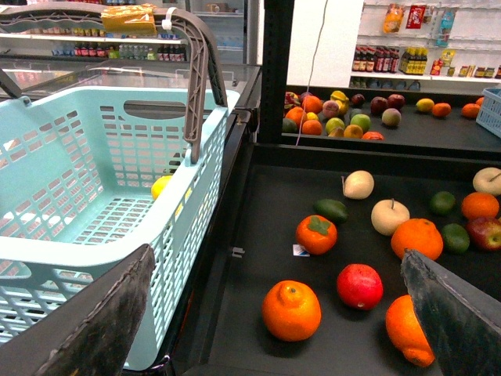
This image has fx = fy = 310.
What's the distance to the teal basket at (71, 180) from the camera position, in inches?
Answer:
Depth: 19 in.
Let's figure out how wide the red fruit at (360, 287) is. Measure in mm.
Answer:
Somewhere near 77 mm.
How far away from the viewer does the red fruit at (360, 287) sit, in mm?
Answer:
I'd say 527 mm.
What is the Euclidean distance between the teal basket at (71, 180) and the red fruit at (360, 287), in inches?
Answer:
Roughly 19 in in a straight line.
